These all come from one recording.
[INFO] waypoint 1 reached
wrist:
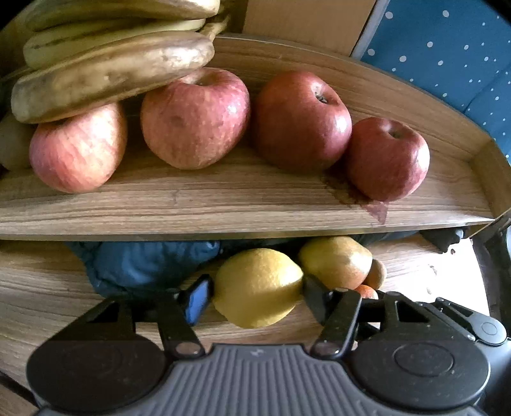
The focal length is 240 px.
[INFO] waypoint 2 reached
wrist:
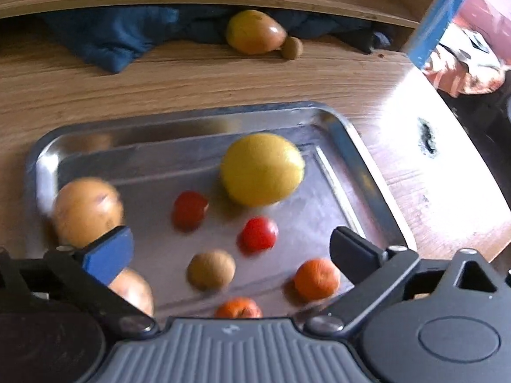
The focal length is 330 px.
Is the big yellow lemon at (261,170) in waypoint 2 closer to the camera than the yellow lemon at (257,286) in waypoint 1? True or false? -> False.
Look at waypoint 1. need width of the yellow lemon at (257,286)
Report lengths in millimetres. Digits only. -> 52
